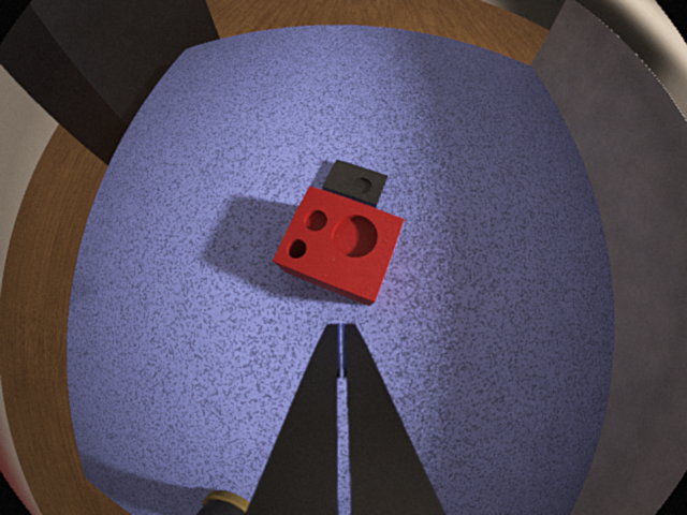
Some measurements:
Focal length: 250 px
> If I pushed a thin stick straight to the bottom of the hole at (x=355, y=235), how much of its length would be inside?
11 mm
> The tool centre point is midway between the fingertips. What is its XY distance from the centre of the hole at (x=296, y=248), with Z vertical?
91 mm
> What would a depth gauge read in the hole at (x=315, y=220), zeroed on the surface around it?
10 mm
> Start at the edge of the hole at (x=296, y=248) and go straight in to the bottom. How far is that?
41 mm
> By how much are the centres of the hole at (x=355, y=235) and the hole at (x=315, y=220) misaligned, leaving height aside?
45 mm
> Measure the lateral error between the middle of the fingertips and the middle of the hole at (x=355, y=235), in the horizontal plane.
91 mm
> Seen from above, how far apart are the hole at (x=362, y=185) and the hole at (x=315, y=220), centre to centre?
91 mm
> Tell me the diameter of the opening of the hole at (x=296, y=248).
21 mm
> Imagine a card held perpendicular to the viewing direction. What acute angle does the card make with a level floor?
15 degrees
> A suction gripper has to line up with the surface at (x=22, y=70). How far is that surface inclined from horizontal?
90 degrees
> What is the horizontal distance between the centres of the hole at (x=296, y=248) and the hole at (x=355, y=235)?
62 mm
